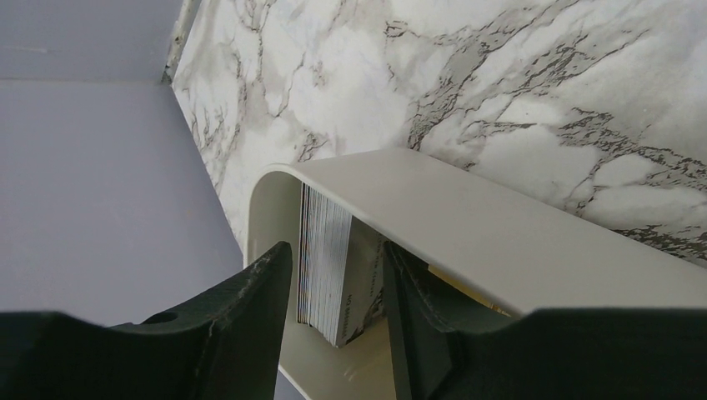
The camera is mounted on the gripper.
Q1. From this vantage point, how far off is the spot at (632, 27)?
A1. Around 117 millimeters

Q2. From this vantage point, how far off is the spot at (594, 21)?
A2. Around 123 millimeters

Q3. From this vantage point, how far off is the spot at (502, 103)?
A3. Around 151 millimeters

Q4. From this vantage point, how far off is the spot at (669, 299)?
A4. Around 95 millimeters

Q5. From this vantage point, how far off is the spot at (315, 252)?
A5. Around 163 millimeters

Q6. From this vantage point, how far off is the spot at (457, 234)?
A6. Around 108 millimeters

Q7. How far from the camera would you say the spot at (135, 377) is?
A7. Around 45 millimeters

